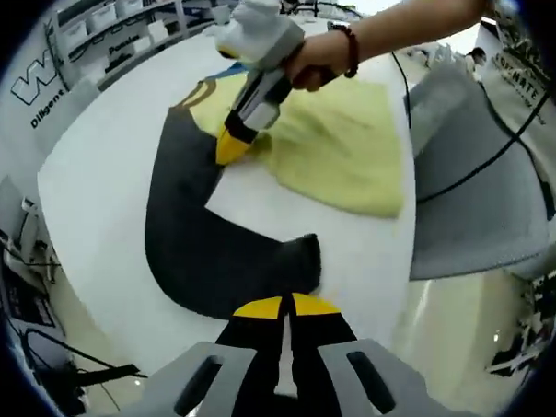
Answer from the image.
what is distance of the yellow garment at pixel x=340, y=144 to the camera
In millimeters, please. Answer: 251 millimetres
Estimate the depth separation of the spot at pixel x=191, y=67 relative to the spot at pixel x=273, y=163. In millimeters, please. Answer: 202 millimetres
Between the spot at pixel x=240, y=124 and the yellow garment at pixel x=340, y=144, what's the distance? In millimeters, please. Answer: 139 millimetres
